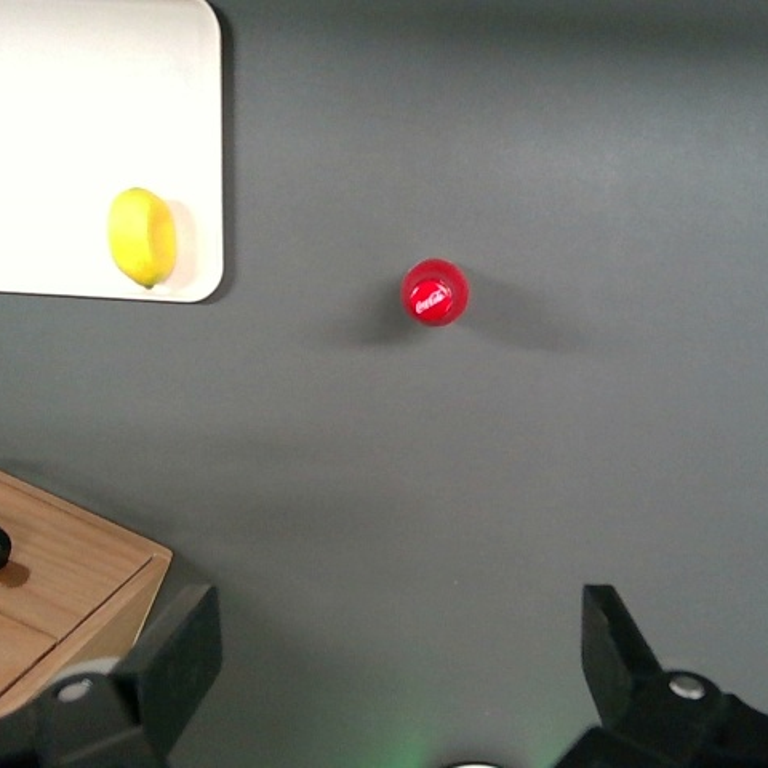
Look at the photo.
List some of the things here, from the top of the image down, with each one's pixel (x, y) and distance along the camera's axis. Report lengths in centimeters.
- yellow lemon: [141, 231]; 51.3 cm
- red bottle: [437, 292]; 43.6 cm

